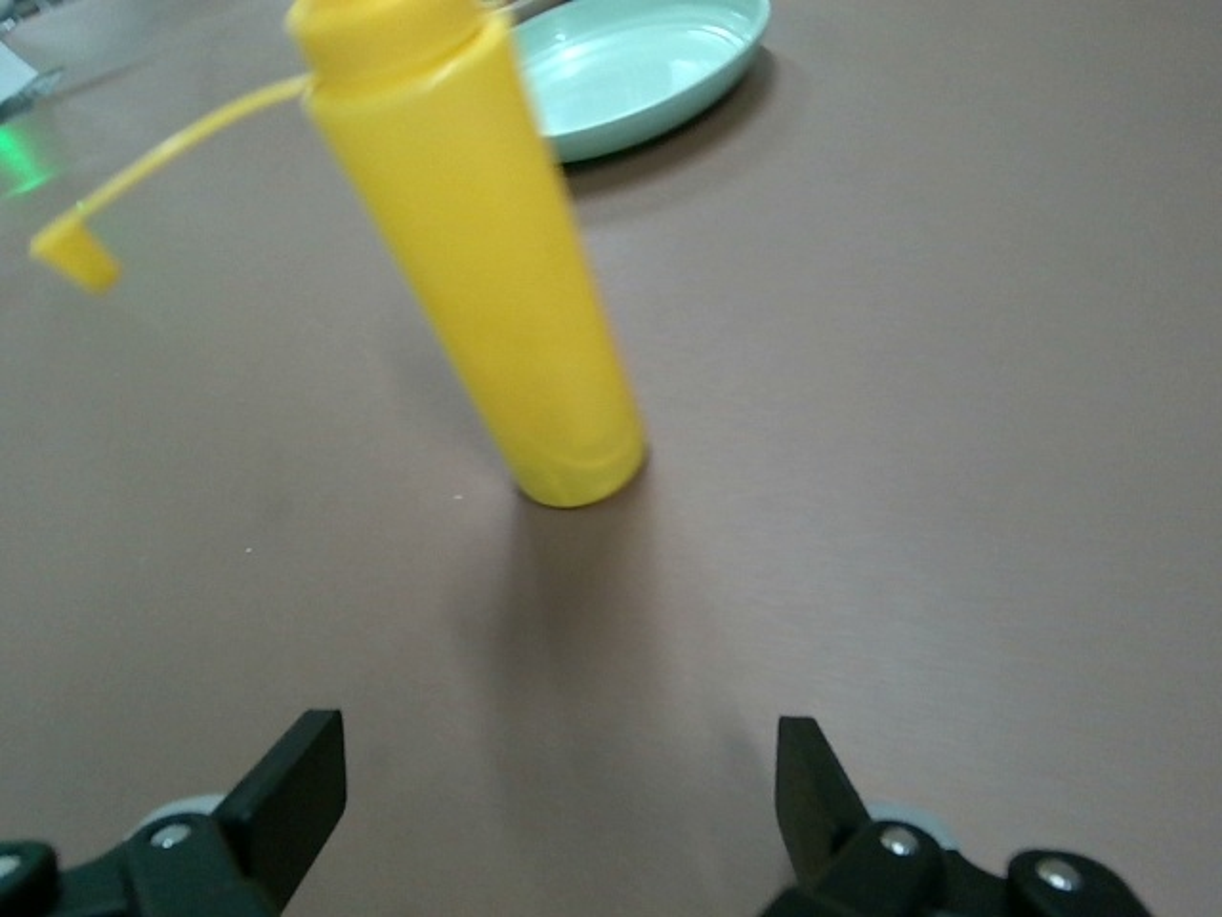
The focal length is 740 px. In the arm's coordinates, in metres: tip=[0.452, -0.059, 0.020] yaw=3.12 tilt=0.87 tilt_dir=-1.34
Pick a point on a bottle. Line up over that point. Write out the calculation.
Bottle: at (417, 104)
Going straight down, the gripper lands at: (594, 761)
Error right in the image: about 0.004 m
Error up in the image: about 0.077 m
Image right, in the arm's axes = (cos(yaw), sin(yaw)) = (cos(3.12), sin(3.12)) = (-1.000, 0.022)
Image up, in the arm's axes = (-sin(yaw), cos(yaw)) = (-0.022, -1.000)
Move = error right * image right + error up * image up = 0.004 * (-1.000, 0.022) + 0.077 * (-0.022, -1.000) = (-0.006, -0.077) m
Goal = tip + move = (0.452, -0.059) + (-0.006, -0.077) = (0.446, -0.136) m
Distance to move = sqrt((-0.006)^2 + (-0.077)^2) = 0.077 m
Lined up already (within 0.02 m)? 0.077 >= 0.02, so no
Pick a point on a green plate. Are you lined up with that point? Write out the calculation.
Green plate: at (617, 71)
Going straight down, the gripper lands at: (594, 761)
Error right in the image: about 0.011 m
Error up in the image: about 0.404 m
Image right, in the arm's axes = (cos(yaw), sin(yaw)) = (cos(3.12), sin(3.12)) = (-1.000, 0.022)
Image up, in the arm's axes = (-sin(yaw), cos(yaw)) = (-0.022, -1.000)
Move = error right * image right + error up * image up = 0.011 * (-1.000, 0.022) + 0.404 * (-0.022, -1.000) = (-0.020, -0.404) m
Goal = tip + move = (0.452, -0.059) + (-0.020, -0.404) = (0.432, -0.463) m
Distance to move = sqrt((-0.020)^2 + (-0.404)^2) = 0.404 m
Lined up (within 0.02 m)? 0.404 >= 0.02, so no
